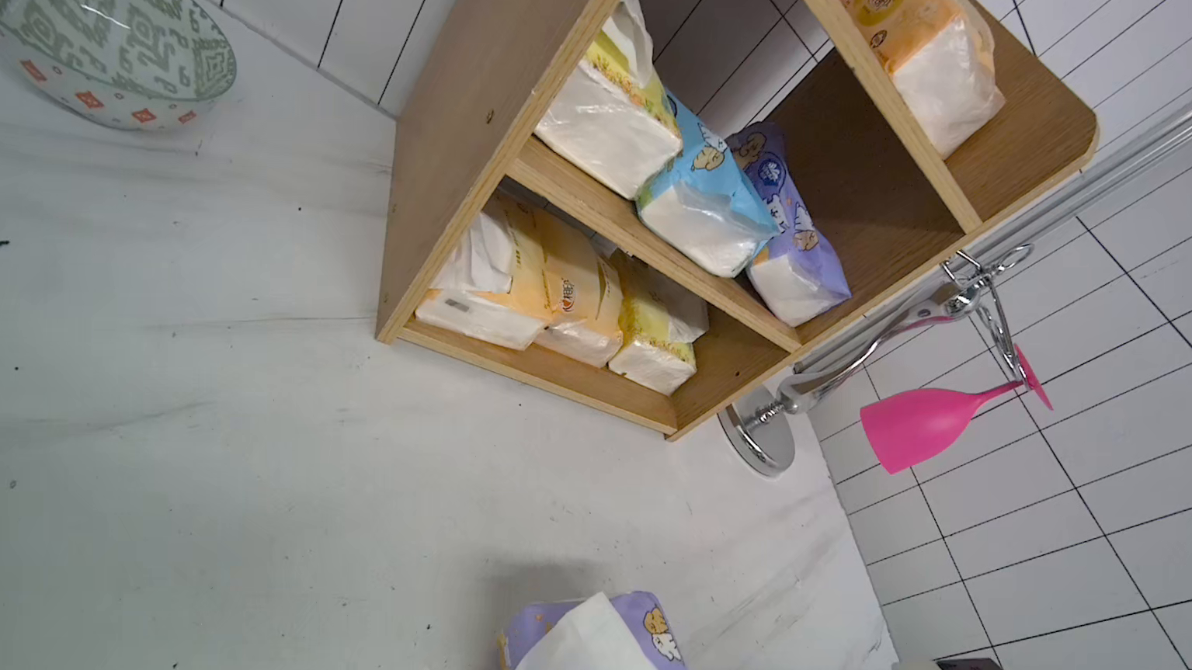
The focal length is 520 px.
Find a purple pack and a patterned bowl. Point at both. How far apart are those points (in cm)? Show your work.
Purple pack: pixel (759, 144), depth ≈ 42.0 cm
Patterned bowl: pixel (96, 27), depth ≈ 32.5 cm
Gap across the image ≈ 44.5 cm
Depth gap = 42.0 - 32.5 = 9.5 cm
Distance = √(gap across the image² + depth gap²) = √(44.5² + 9.5²) = 45.5 cm
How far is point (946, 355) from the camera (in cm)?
81.4
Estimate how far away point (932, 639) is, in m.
0.737
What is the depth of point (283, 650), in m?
0.258
